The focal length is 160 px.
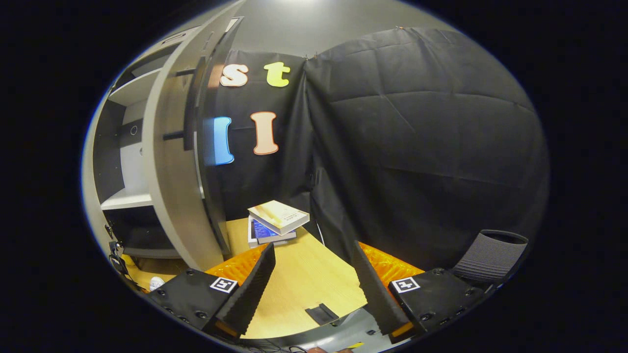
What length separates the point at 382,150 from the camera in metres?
0.628

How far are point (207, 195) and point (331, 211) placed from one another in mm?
808

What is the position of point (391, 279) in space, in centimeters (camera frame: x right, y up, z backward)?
(4.9, -7.3, -7.1)

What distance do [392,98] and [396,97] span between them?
18 mm

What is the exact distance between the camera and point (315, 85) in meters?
0.848

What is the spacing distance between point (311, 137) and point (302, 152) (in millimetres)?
134

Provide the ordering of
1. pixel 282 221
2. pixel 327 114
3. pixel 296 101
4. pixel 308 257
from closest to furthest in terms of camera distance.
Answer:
pixel 308 257 < pixel 282 221 < pixel 327 114 < pixel 296 101

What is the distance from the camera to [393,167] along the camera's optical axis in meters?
0.608

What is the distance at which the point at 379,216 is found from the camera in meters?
0.715

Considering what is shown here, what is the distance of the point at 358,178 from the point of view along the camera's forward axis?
2.576ft

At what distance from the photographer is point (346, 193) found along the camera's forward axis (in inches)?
34.56

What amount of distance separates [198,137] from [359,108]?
0.676 metres

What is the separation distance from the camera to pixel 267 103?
85.0 centimetres

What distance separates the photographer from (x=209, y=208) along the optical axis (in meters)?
0.319

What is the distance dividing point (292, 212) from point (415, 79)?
876mm

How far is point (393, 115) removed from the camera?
0.543 m

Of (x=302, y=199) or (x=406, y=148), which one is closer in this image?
(x=406, y=148)

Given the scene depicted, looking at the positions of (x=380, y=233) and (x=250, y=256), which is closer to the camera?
(x=250, y=256)

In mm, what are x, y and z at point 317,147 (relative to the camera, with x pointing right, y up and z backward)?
(16, 245, -1022)

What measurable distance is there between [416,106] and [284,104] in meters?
0.812

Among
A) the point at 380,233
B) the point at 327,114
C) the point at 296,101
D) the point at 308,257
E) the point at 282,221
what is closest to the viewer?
the point at 308,257

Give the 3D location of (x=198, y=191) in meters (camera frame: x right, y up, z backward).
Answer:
(-0.267, -0.030, -0.282)

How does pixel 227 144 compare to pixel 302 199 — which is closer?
pixel 227 144
